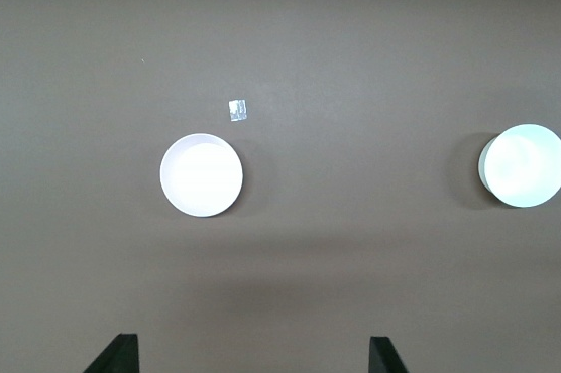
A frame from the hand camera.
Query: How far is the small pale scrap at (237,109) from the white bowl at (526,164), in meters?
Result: 0.443 meters.
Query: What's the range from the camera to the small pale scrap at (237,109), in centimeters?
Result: 59.3 centimeters.
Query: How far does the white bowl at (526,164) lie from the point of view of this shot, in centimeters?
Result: 58.4 centimeters.
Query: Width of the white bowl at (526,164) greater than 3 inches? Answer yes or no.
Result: Yes.
